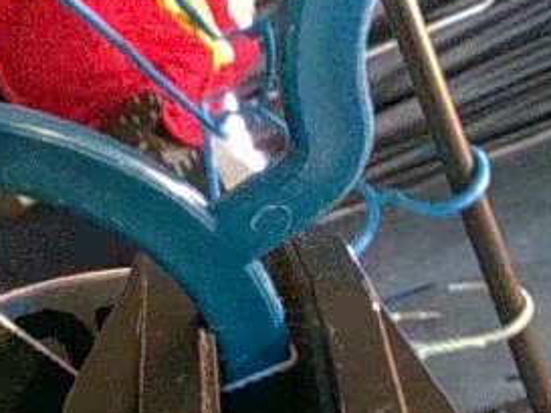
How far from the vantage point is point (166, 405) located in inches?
2.74

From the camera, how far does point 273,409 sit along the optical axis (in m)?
0.079

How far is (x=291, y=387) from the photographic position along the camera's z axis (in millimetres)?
79

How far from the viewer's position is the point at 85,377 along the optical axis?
7.3cm

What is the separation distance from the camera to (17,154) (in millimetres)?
67

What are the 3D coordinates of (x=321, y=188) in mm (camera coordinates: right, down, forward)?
(4, -2, 74)

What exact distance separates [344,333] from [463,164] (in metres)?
0.424

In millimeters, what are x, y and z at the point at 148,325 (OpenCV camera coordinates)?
(-12, 11, 75)

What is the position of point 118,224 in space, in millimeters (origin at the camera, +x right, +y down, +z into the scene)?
(-14, 2, 72)

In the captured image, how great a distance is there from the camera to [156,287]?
7.9cm

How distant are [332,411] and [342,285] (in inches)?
0.57

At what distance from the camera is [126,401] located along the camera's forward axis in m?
0.071

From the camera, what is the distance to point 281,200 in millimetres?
73

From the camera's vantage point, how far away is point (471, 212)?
0.511 m

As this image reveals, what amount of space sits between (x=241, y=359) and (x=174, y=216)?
1.7 cm
